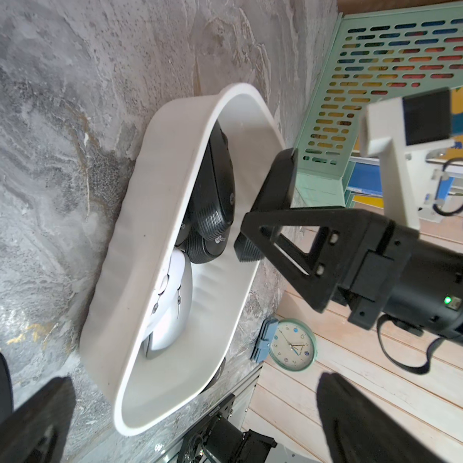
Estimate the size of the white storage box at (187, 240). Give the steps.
True span: about 21.6 cm
Edge pixels: (125, 435), (238, 83)
Span in pixels = sqrt((238 - 125)^2 + (435 - 83)^2) = 370 px
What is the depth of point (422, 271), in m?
0.153
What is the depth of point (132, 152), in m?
0.191
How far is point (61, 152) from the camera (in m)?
0.152
